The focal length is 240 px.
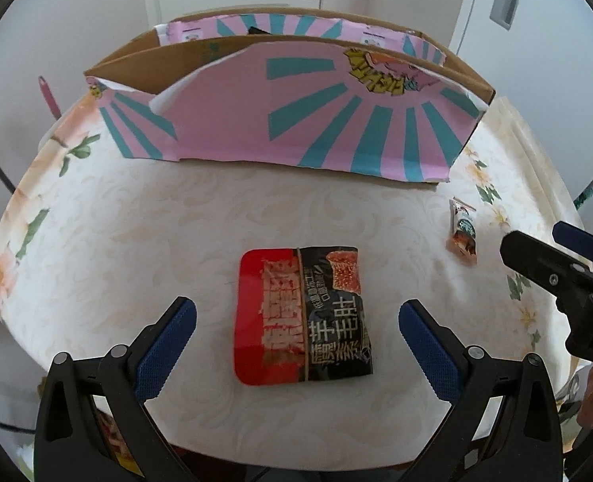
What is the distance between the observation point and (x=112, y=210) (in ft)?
0.522

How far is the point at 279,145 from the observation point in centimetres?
16.9

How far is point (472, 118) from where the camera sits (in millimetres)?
120

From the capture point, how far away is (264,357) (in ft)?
0.345

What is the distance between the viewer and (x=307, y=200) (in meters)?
0.169

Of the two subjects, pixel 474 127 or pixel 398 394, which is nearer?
pixel 398 394

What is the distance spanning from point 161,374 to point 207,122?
156 millimetres

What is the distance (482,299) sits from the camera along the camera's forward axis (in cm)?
13.5

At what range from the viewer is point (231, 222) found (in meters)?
0.158

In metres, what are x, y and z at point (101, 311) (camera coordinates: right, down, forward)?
(-0.130, 0.049, 0.119)

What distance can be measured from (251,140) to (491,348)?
230 mm

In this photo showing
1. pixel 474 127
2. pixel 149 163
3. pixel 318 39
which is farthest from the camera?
pixel 149 163

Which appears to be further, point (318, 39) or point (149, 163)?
point (149, 163)

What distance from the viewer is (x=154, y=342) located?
7.1 cm

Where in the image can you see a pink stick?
(49, 95)

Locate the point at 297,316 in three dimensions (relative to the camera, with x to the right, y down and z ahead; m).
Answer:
(0.000, 0.037, 0.116)

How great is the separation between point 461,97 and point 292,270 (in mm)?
151

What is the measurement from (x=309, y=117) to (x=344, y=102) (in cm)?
2.5
